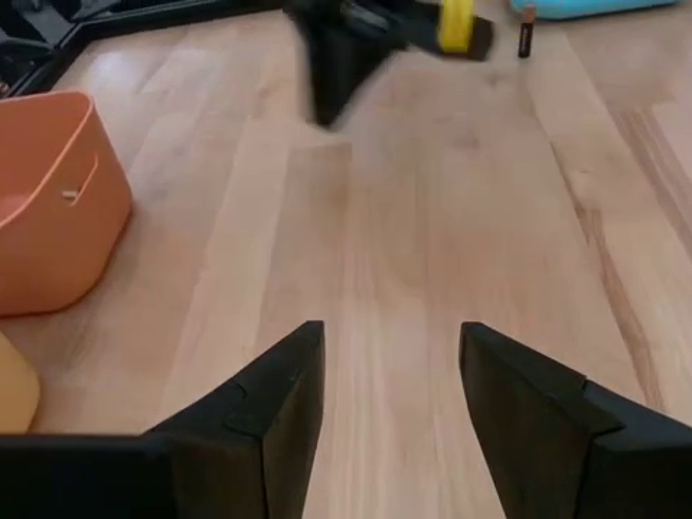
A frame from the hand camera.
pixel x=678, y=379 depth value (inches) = 8.0
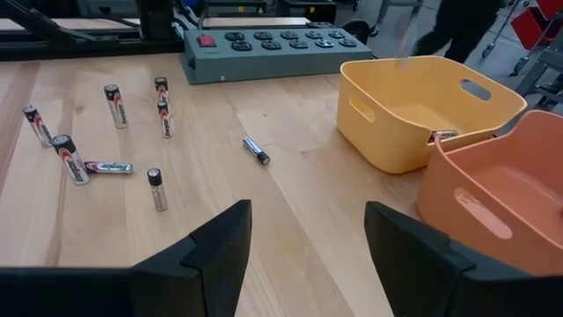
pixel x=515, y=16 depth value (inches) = 124.7
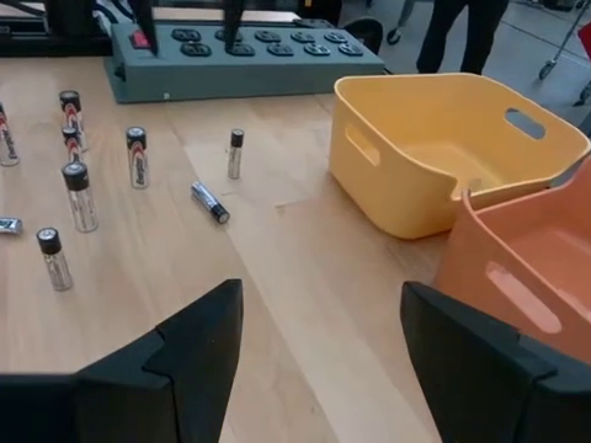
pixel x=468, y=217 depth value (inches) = 9.2
